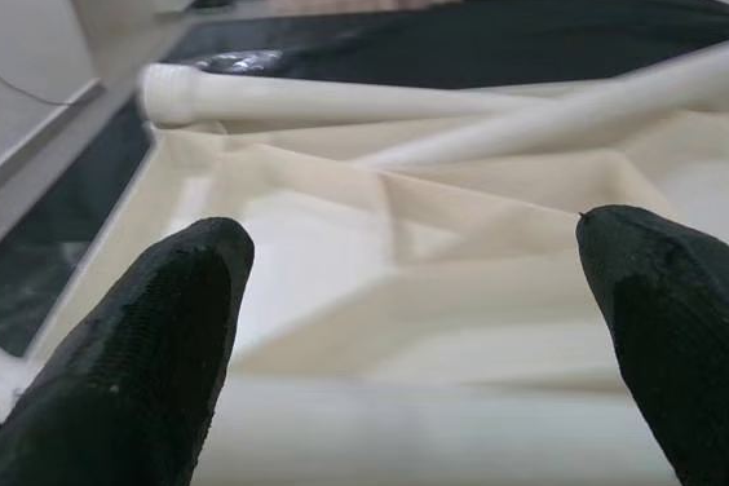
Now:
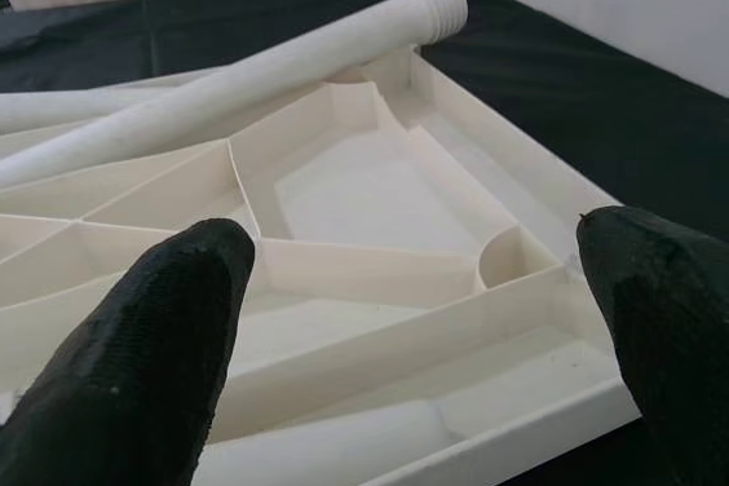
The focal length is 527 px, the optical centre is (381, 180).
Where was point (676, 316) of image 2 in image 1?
on the gripper
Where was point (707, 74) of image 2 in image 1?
out of view
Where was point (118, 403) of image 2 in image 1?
on the gripper
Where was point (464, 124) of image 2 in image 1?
out of view
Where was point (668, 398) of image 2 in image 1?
on the gripper
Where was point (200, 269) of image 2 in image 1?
on the gripper
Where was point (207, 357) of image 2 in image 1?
on the gripper
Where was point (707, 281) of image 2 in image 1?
on the gripper
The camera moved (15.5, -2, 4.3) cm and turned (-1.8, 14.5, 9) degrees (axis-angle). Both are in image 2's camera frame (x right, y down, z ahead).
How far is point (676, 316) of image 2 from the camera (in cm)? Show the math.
Match in image 1: it moves with the camera, so can't triangulate
Estimated depth ≈ 7.0 cm
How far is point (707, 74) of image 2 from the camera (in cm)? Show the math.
Match in image 1: out of view, so can't triangulate
Estimated depth ≈ 43.0 cm
